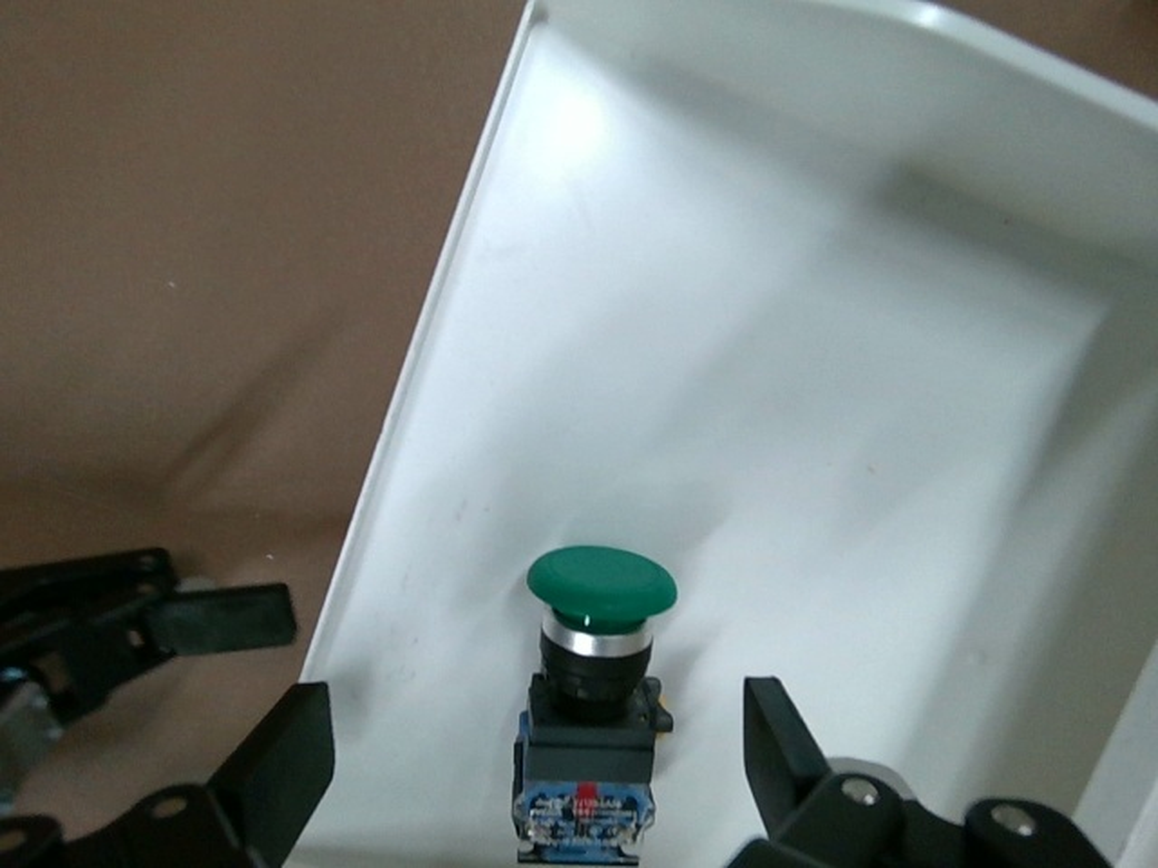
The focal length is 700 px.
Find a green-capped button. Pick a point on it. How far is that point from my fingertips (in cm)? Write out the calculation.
Where the fingertips would meet: at (537, 691), depth ≈ 16.4 cm
Green-capped button: at (601, 588), depth ≈ 17.8 cm
Ahead = object depth - fingertip depth = 17.8 - 16.4 = 1.4 cm
Right of the fingertips ≈ 1.5 cm
Down from the fingertips ≈ -2.1 cm
Distance = √(ahead² + right² + down²) = √(1.4² + 1.5² + (-2.1)²) = 2.9 cm
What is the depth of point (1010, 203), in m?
0.21
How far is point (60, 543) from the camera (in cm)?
26.9
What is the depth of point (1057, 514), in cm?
20.0
